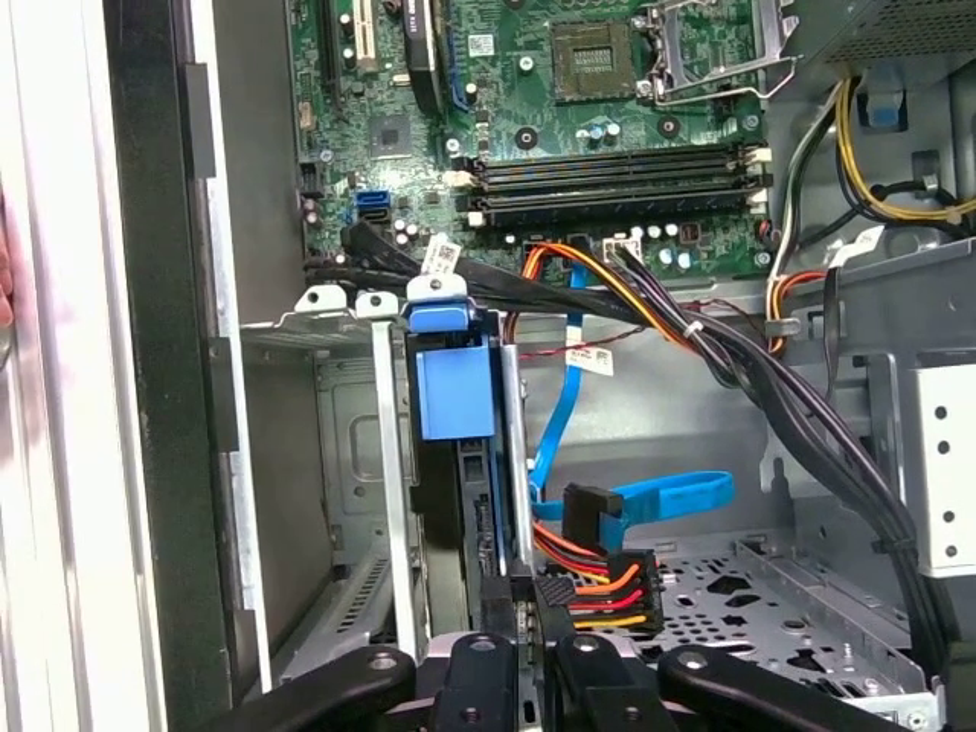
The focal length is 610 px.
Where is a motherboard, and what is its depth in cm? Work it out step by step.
Position in the image: (499, 125)
Opposite edges: (298, 140), (761, 140)
Span in the image = 761 − 298 = 463 px
True span ≈ 24.3 cm
Depth = focal length × true span ÷ span in the image = 610 × 24.3 ÷ 463 = 32.0 cm
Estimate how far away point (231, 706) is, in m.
0.162
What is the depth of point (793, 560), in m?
0.314
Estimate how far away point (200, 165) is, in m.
0.166
